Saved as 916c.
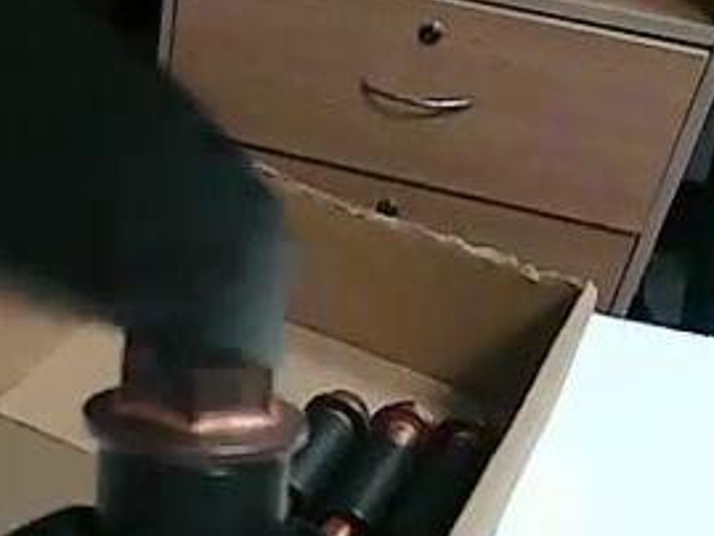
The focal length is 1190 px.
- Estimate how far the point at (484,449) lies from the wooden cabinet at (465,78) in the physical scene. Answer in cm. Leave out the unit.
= 85.9
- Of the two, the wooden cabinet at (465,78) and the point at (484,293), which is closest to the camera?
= point at (484,293)
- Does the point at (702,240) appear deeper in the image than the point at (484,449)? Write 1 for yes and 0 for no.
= 1
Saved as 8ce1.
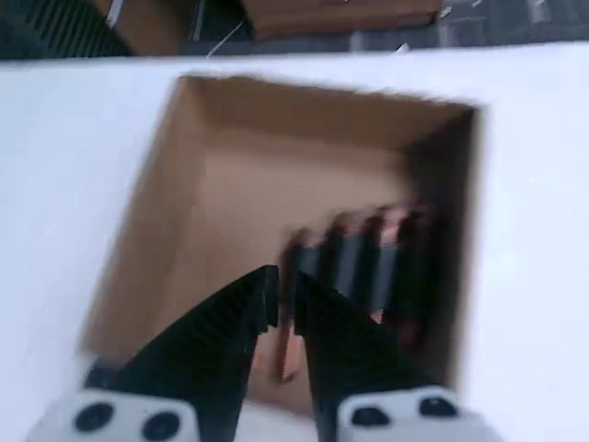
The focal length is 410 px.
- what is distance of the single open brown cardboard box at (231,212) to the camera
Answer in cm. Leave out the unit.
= 23.6
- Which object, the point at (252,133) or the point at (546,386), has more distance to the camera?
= point at (252,133)
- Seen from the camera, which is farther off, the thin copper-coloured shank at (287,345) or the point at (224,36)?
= point at (224,36)
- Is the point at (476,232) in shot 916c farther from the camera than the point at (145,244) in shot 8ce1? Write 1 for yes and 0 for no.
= 1
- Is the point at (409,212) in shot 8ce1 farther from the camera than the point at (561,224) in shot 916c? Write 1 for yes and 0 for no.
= 0
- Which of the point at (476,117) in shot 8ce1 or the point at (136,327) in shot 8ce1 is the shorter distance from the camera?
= point at (476,117) in shot 8ce1
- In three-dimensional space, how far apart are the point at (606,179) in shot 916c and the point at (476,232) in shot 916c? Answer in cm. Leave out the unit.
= 13.9
